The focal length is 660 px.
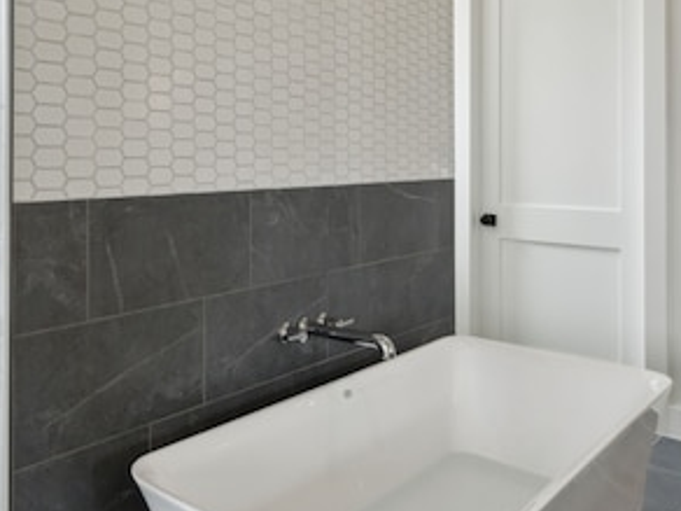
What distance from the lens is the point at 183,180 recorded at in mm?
1498

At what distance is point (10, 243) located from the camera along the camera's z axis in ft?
3.79

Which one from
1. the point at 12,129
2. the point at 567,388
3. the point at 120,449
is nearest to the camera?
the point at 12,129

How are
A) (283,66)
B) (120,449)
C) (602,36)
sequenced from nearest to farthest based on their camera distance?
(120,449), (283,66), (602,36)

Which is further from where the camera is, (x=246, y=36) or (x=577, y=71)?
(x=577, y=71)

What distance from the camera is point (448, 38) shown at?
2.59 metres

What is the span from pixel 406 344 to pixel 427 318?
0.54 ft

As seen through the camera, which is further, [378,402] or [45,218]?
[378,402]

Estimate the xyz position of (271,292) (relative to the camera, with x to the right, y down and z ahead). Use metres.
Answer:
(-0.20, 0.10, 1.80)

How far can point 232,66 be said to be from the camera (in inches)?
63.0

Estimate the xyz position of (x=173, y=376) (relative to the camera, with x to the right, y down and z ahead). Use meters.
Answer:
(-0.39, 0.28, 1.53)

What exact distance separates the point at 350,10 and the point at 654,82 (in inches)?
62.6

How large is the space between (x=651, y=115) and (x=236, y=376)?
2.22m

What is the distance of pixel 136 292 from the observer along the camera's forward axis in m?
1.41

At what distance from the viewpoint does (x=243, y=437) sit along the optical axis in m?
1.51

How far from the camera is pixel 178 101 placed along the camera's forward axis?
4.80 feet

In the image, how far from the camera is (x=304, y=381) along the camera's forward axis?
6.48 feet

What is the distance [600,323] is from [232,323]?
222 centimetres

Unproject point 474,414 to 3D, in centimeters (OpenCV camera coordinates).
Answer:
(39, 48, 231)

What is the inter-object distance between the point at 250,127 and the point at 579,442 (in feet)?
4.29

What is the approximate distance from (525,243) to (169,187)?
2.44 metres

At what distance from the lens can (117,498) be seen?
4.65 ft

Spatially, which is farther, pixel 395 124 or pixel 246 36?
pixel 395 124
